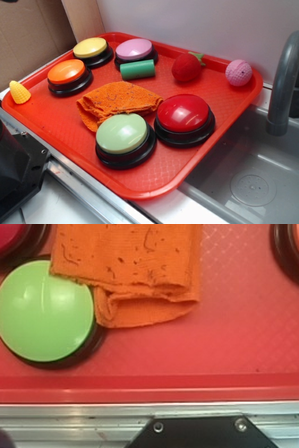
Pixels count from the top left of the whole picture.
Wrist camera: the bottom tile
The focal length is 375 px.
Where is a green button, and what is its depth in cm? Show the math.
Pixel: (44, 311)
Edges: (0, 287), (94, 348)
Apparent size = sqrt((94 - 0)^2 + (348 - 287)^2) = 112 px
Real size ≈ 7.7 cm
Distance from the camera = focal length * real size / apparent size = 375 * 7.7 / 112 = 25.8 cm
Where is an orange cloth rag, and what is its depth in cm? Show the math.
Pixel: (130, 248)
Edges: (50, 255), (200, 251)
Apparent size = sqrt((200 - 50)^2 + (255 - 251)^2) = 150 px
Real size ≈ 10.4 cm
Distance from the camera = focal length * real size / apparent size = 375 * 10.4 / 150 = 26.0 cm
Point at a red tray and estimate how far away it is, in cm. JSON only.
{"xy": [275, 345], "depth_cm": 29.1}
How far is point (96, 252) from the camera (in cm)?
26.4
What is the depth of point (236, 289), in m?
0.293
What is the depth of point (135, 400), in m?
0.277
